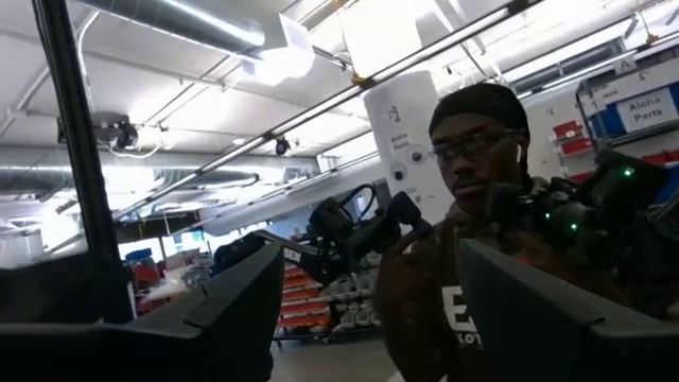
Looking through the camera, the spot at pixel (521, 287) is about 7.3 centimeters away.
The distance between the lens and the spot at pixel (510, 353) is 7.8 centimeters.
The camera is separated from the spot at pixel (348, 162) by 485.6 centimeters.
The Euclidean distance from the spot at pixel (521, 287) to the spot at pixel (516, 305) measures 0.5 centimeters.
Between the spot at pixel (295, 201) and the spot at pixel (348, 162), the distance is 91.7 centimeters.
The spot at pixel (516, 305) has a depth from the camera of 7.5 centimeters.
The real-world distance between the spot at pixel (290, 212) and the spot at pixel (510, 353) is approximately 479.0 centimeters.
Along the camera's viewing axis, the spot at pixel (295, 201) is 480.9 centimeters out.
